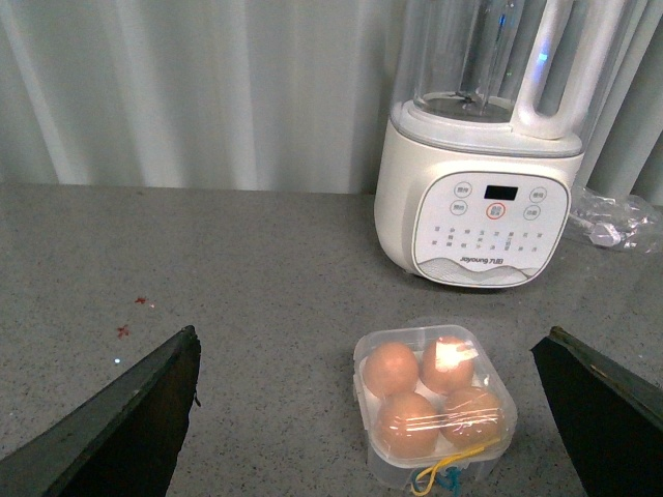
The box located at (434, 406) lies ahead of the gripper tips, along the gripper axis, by 123 millimeters.
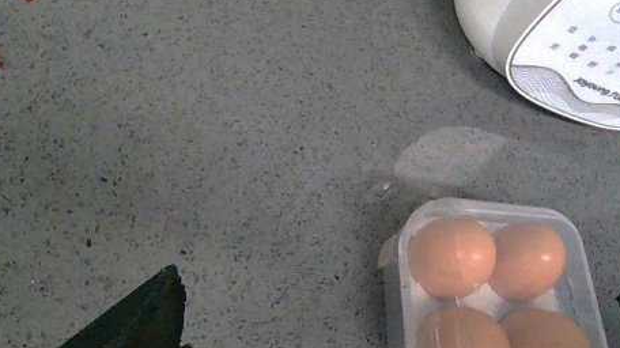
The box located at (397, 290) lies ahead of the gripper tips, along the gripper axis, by 133 millimeters.
